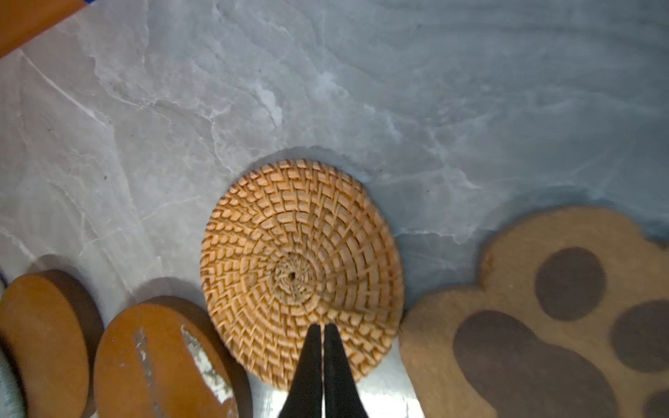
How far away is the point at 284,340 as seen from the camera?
0.387 ft

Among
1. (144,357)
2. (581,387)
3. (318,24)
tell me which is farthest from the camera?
(144,357)

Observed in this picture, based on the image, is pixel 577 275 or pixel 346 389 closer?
pixel 346 389

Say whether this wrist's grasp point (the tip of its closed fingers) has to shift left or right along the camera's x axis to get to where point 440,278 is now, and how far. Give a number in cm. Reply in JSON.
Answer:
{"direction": "right", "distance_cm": 5.0}

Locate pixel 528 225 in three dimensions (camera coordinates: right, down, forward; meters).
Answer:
(0.077, 0.008, 0.089)

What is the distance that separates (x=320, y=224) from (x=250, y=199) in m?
0.039

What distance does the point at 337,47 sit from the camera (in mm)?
113

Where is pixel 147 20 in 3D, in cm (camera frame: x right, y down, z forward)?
(-11.2, -10.6, 14.6)

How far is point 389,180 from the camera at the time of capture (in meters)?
0.107

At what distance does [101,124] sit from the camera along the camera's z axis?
0.524 ft

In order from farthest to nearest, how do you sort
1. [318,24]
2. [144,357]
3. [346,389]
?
1. [144,357]
2. [318,24]
3. [346,389]

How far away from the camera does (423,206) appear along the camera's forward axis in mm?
103

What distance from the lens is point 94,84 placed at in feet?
0.529

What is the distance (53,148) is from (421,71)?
0.257m

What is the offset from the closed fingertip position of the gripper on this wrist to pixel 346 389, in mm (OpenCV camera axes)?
(6, -3, -31)

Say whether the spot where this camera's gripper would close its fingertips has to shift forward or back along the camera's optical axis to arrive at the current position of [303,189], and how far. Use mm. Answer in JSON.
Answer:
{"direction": "forward", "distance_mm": 19}

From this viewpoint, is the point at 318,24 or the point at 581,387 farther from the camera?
the point at 318,24

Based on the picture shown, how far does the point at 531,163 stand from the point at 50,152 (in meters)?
0.300

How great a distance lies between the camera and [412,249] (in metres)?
0.105

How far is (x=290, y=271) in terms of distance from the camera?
116 mm

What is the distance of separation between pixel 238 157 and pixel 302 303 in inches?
3.15

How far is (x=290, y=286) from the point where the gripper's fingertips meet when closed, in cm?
3.0

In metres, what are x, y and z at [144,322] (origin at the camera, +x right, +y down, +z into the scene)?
(-0.105, 0.065, 0.135)

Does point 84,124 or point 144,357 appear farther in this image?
point 84,124

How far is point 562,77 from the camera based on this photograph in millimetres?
88

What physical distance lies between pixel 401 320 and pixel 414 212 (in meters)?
0.045

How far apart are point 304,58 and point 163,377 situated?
0.180 m
